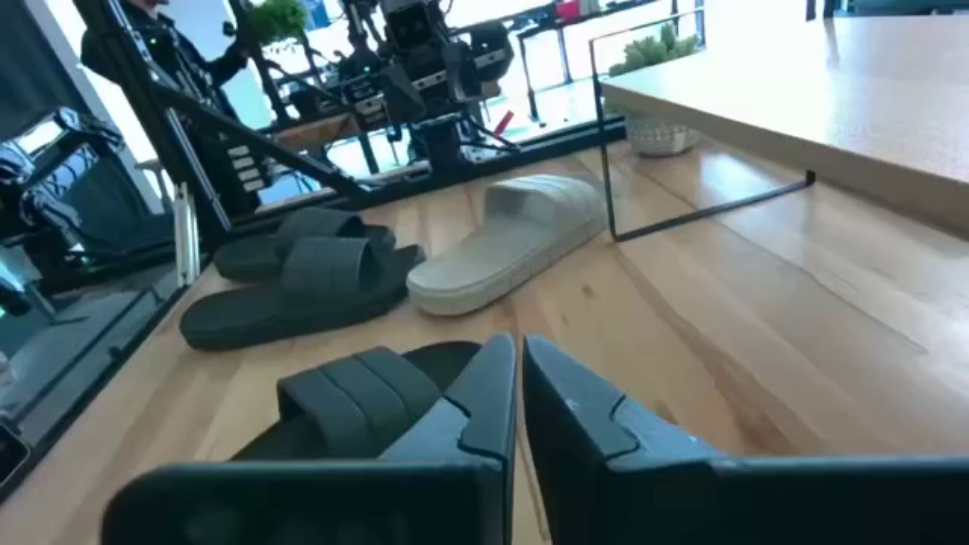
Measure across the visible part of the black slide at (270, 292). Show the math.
Real span ≈ 23.4 cm
Edge pixels: (187, 309), (416, 264)
Span in pixels = sqrt((416 - 187)^2 + (309 - 264)^2) = 233 px
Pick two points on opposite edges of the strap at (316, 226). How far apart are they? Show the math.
Real span ≈ 8.9 cm
Edge pixels: (275, 239), (355, 214)
Span in pixels = sqrt((355 - 275)^2 + (239 - 214)^2) = 84 px
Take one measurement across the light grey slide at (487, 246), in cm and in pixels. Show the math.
Real span ≈ 20.6 cm
Edge pixels: (410, 298), (585, 183)
Span in pixels = sqrt((585 - 410)^2 + (298 - 183)^2) = 209 px
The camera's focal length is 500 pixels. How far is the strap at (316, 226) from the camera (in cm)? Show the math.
Depth = focal length * real span / span in pixels = 500 * 8.9 / 84 = 53.0 cm
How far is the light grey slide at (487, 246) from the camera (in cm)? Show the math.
Depth = focal length * real span / span in pixels = 500 * 20.6 / 209 = 49.3 cm
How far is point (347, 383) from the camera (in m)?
0.28
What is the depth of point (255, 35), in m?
1.80
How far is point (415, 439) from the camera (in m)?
0.06
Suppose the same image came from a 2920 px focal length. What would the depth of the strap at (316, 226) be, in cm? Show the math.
Depth = focal length * real span / span in pixels = 2920 * 8.9 / 84 = 309.4 cm
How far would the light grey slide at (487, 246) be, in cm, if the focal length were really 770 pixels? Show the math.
Depth = focal length * real span / span in pixels = 770 * 20.6 / 209 = 75.9 cm
